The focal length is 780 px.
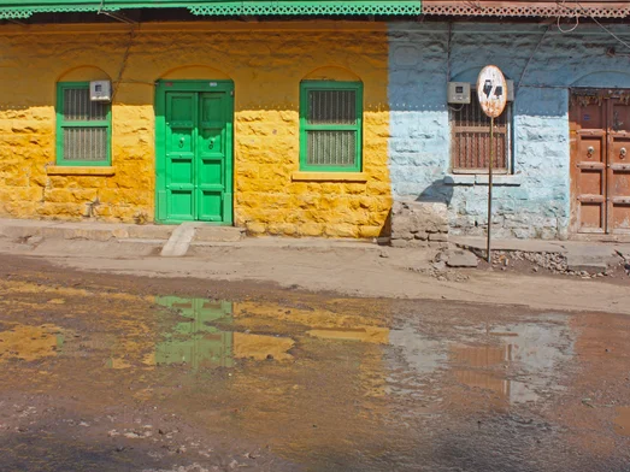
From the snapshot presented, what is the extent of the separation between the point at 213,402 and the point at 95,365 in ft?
3.79

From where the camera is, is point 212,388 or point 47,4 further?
point 47,4

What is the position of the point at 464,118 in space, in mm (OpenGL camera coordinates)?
(2256, 1774, -11692)

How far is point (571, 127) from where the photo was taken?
11.6 m

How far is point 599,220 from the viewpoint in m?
11.7

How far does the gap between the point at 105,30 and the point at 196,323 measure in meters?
6.83

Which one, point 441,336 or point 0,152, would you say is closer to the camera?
point 441,336

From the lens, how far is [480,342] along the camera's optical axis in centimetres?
627

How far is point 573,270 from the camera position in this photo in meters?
10.0

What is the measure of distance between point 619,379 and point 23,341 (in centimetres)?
430

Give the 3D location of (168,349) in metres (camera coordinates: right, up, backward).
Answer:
(-1.08, -0.84, -5.72)

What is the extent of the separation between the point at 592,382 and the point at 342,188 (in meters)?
6.79

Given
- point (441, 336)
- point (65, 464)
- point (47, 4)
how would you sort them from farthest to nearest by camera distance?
point (47, 4)
point (441, 336)
point (65, 464)

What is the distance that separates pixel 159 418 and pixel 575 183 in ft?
29.4

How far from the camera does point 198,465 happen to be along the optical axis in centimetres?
365

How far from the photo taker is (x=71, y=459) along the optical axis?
368cm

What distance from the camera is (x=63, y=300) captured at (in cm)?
744

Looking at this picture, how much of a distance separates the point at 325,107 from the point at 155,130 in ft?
8.65

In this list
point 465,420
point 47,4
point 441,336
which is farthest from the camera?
point 47,4

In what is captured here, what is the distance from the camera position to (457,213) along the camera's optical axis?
11.6 metres

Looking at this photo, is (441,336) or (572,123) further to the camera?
(572,123)

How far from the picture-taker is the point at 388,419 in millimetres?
4364

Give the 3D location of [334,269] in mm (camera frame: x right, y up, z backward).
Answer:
(240, -413, -9662)
